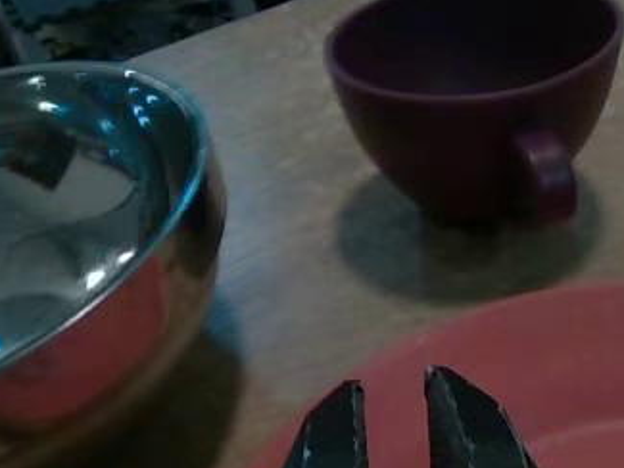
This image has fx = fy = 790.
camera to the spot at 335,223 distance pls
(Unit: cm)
29.7
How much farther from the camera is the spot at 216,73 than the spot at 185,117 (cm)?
19.3
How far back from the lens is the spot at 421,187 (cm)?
26.3
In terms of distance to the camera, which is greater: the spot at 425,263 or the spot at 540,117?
spot at 425,263
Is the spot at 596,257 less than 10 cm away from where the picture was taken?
no
